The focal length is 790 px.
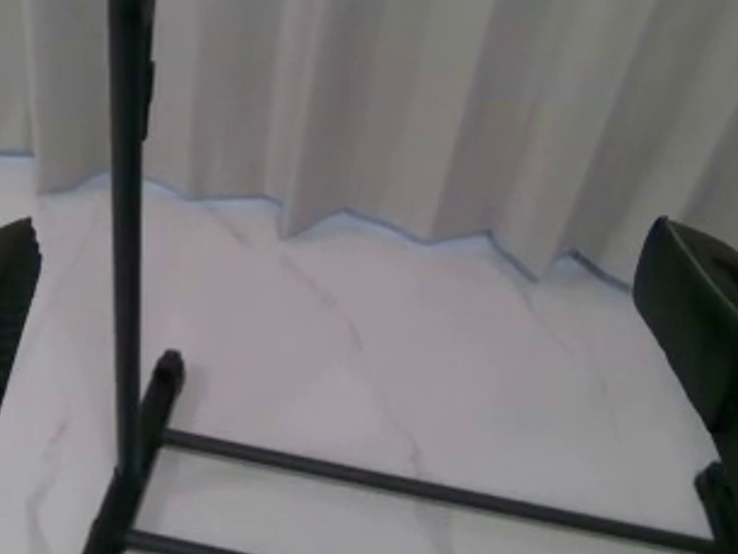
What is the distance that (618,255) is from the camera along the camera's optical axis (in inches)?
53.36

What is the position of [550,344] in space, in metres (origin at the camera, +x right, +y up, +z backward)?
(0.272, -0.102, -1.222)

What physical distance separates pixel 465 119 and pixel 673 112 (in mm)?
309

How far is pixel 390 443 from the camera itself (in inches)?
39.52

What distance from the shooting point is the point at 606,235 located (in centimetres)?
137.4

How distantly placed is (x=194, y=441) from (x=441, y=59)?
2.221 feet

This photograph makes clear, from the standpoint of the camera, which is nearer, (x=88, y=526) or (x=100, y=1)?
(x=88, y=526)

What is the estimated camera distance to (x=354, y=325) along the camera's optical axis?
1163 millimetres

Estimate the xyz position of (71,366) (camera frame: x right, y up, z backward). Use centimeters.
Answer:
(-38.8, -11.7, -98.3)

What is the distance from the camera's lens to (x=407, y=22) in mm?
1182

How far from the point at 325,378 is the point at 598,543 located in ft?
1.273

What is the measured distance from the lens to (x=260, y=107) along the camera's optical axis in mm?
1265

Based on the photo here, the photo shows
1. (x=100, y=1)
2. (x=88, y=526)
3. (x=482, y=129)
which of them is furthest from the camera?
(x=482, y=129)

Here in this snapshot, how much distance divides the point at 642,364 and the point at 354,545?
0.576 m

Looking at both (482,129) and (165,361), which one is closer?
(165,361)

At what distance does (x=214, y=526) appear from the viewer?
2.806 feet

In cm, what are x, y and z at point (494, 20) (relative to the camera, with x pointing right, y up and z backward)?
(18.1, 37.4, -115.4)

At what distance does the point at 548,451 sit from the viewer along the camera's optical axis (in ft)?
3.448

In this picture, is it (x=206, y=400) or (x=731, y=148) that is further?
(x=731, y=148)

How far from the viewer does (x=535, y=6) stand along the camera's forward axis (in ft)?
3.812

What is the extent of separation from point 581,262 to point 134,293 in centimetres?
95.4

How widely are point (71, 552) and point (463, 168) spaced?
0.840 m

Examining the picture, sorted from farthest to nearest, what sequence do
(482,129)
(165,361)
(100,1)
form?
(482,129)
(100,1)
(165,361)
